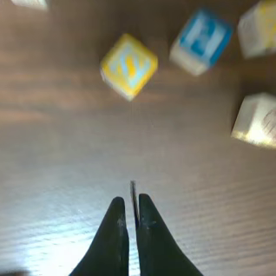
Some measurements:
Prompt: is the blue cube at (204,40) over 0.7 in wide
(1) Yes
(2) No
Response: 1

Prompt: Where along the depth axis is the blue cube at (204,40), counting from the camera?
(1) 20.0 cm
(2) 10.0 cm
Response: 1

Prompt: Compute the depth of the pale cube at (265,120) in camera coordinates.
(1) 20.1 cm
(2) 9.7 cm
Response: 1

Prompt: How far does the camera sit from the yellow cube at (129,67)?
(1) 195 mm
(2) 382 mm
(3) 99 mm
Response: 1

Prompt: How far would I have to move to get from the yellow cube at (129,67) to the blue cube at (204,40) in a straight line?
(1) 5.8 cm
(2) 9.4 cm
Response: 1

